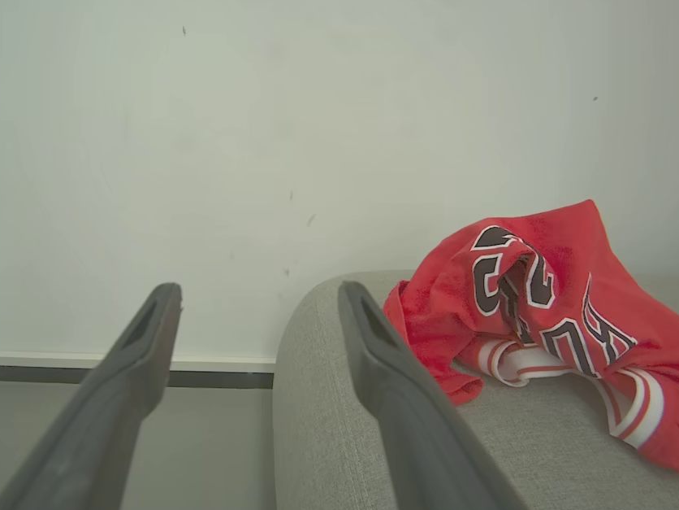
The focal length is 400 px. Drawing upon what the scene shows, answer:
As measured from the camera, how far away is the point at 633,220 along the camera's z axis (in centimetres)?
69.3

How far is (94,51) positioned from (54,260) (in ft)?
1.038

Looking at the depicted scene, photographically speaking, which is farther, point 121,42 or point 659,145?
point 659,145

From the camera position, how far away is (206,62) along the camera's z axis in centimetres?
49.8

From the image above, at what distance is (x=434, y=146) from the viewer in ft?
1.941

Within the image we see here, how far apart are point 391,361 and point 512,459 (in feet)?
0.765

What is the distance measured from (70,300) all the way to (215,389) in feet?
1.000

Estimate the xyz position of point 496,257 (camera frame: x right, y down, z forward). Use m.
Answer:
(0.107, 0.002, 0.290)

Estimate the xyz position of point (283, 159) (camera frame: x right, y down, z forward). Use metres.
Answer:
(-0.079, -0.136, 0.563)

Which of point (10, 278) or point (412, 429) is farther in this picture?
point (10, 278)

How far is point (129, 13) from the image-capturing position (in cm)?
46.1

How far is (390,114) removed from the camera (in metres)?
0.565

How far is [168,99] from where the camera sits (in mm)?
506

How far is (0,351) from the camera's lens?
23.98 inches

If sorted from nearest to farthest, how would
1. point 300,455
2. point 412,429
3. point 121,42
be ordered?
point 412,429 < point 300,455 < point 121,42

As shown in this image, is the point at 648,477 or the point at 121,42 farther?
the point at 121,42

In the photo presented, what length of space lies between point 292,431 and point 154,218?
1.248ft

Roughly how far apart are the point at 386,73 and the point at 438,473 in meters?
0.552

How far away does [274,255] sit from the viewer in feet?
2.033

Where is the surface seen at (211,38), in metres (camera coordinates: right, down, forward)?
(-0.159, -0.271, 0.488)

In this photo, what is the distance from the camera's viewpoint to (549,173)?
637mm

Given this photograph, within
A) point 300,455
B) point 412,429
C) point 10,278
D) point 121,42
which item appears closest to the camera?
point 412,429

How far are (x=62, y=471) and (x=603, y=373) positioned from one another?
0.330 metres
